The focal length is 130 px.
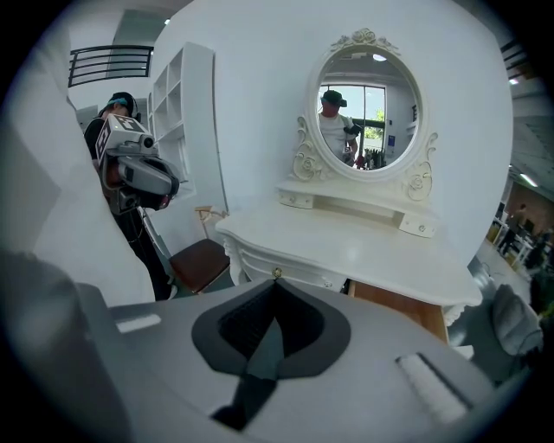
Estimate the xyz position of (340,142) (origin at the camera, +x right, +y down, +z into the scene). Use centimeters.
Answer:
(29.4, -35.3, 51.9)

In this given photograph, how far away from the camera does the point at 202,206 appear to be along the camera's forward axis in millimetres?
953

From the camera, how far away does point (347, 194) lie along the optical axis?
51.3cm

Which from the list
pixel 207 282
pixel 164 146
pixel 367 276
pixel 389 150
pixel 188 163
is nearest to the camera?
pixel 367 276

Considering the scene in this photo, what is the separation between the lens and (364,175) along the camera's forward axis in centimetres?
50.4

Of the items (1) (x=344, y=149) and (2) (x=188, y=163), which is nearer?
(1) (x=344, y=149)

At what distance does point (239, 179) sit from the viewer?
952 millimetres

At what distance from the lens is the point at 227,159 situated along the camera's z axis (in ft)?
3.070

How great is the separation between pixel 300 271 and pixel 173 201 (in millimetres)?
907

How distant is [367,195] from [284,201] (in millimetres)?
383

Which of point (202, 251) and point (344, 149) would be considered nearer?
point (344, 149)

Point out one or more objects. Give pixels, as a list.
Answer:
- oval mirror (368, 107)

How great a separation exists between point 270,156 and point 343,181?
0.430 m

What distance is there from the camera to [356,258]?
33.1cm

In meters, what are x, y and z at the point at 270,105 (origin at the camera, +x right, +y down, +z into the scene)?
(-0.035, -0.622, 0.590)

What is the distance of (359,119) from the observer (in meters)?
0.444

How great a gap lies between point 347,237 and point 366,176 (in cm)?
30.9

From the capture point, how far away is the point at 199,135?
78.4 centimetres
